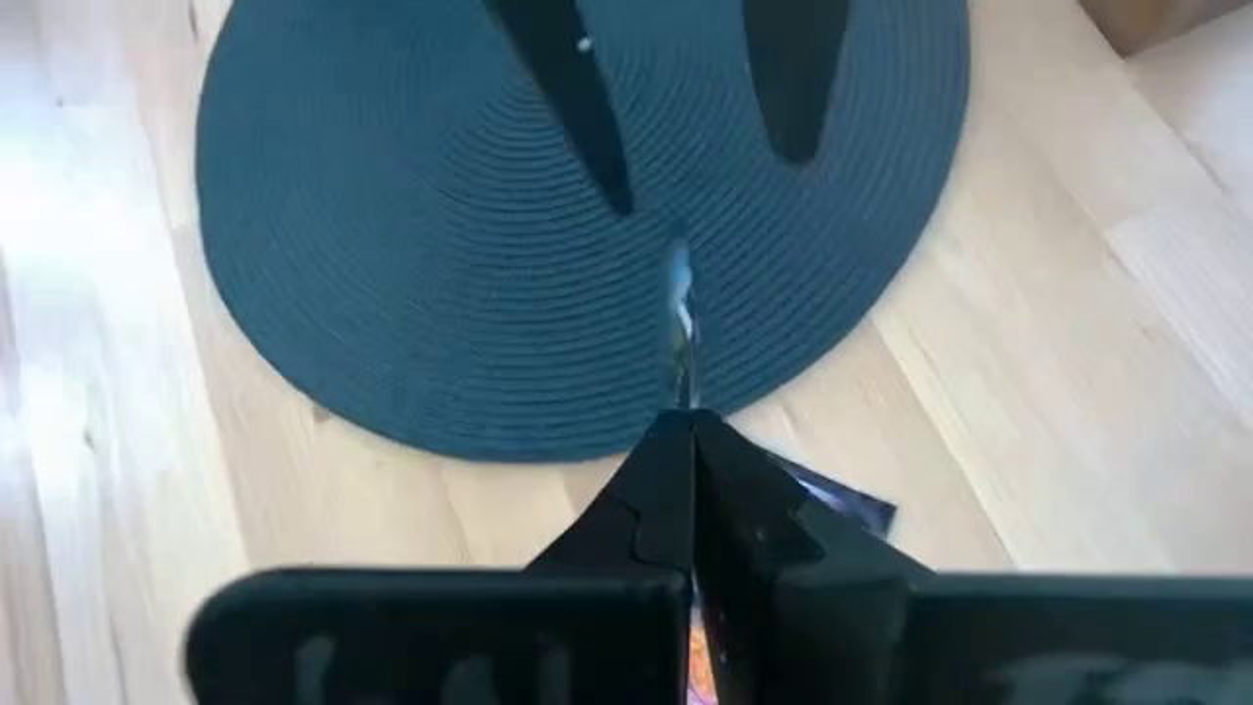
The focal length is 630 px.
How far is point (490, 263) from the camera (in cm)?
28.1
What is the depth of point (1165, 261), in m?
0.23
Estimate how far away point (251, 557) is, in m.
0.27
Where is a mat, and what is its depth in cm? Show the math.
Pixel: (394, 235)
Edges: (202, 231), (921, 231)
Apparent size = 921 - 202 = 719 px
True size: about 33.5 cm
Distance = focal length * true size / apparent size = 630 * 33.5 / 719 = 29.4 cm
